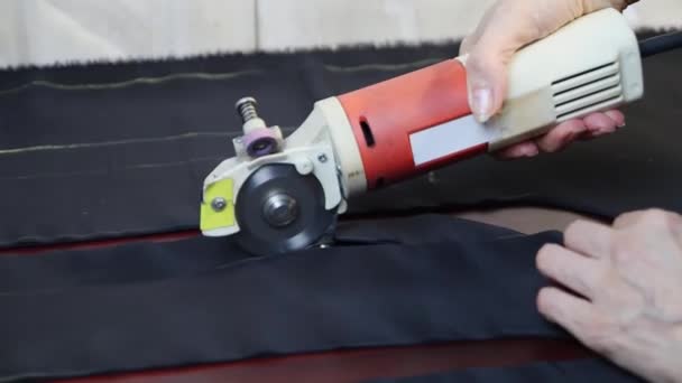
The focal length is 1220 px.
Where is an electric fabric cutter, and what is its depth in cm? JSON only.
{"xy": [406, 133], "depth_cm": 80.3}
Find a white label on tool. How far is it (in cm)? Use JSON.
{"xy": [448, 139], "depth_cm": 81.6}
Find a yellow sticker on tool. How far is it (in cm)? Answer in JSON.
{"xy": [218, 206], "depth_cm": 80.5}
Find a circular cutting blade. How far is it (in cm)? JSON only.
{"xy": [280, 211], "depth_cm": 80.7}
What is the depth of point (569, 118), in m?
0.834
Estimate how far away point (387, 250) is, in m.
0.836
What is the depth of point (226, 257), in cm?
84.2
